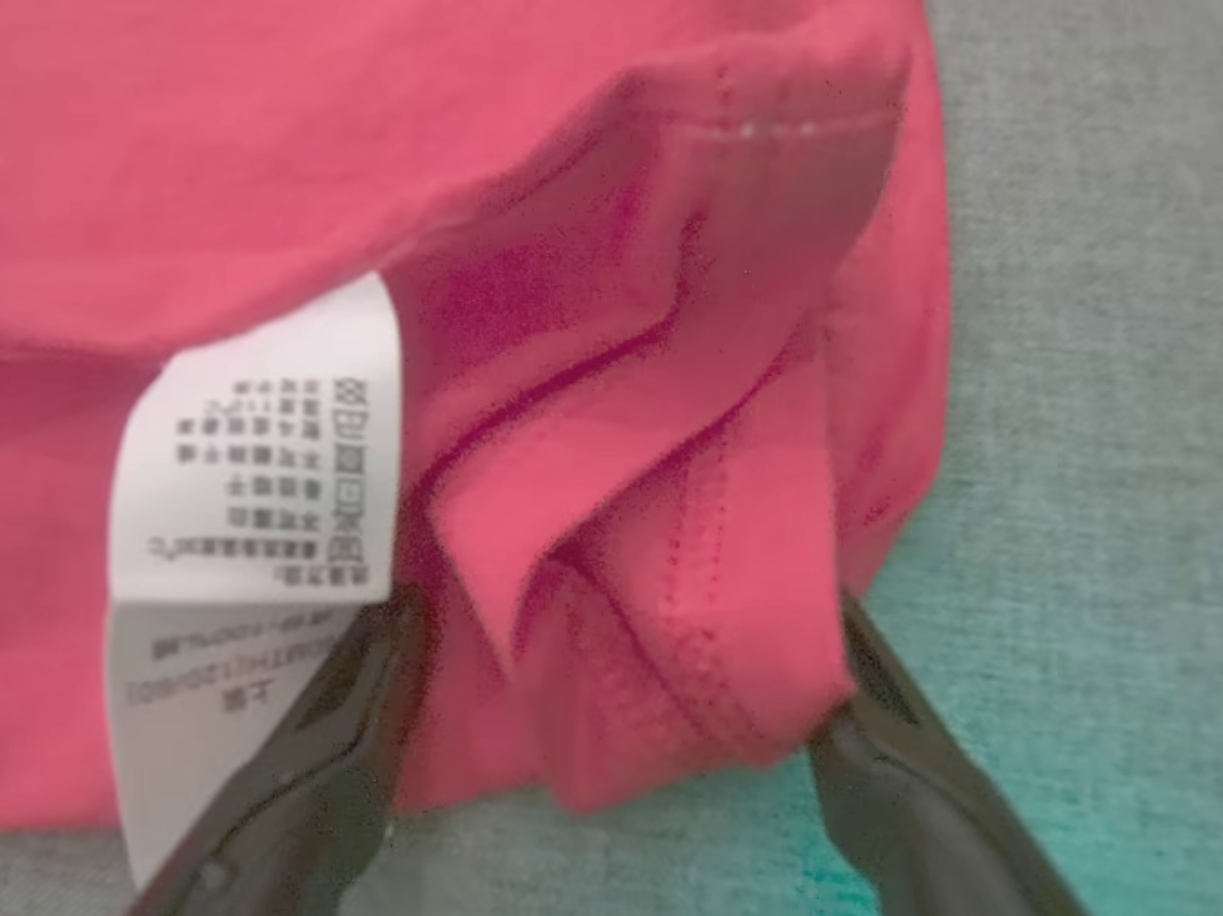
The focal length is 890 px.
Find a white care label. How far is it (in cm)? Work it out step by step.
Pixel: (257, 460)
Opposite edges: (110, 574), (389, 582)
Apparent size = √((389 − 110)² + (582 − 574)²) = 279 px
True size ≈ 2.5 cm
Depth = focal length × true size ÷ apparent size = 890 × 2.5 ÷ 279 = 8.0 cm
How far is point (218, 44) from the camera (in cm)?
14.3
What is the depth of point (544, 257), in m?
0.10
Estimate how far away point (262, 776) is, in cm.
7.8
